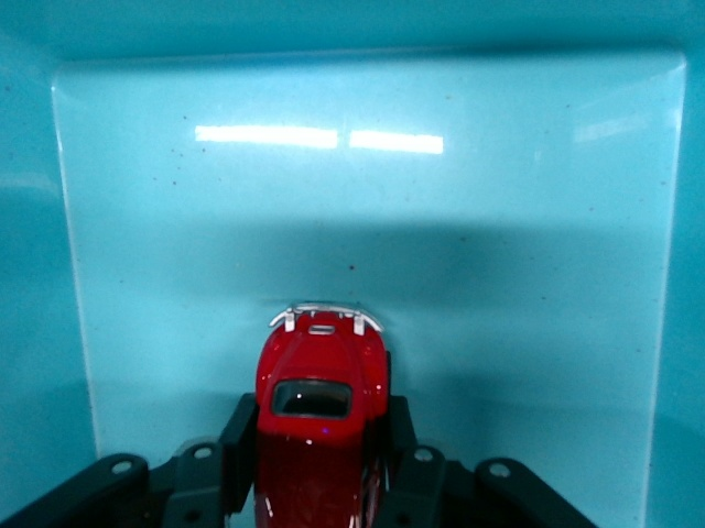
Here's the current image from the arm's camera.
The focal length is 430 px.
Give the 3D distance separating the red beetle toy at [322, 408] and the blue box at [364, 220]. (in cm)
about 6.5 centimetres
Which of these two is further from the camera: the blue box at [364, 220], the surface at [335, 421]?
the blue box at [364, 220]
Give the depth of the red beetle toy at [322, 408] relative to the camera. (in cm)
about 12.7 centimetres
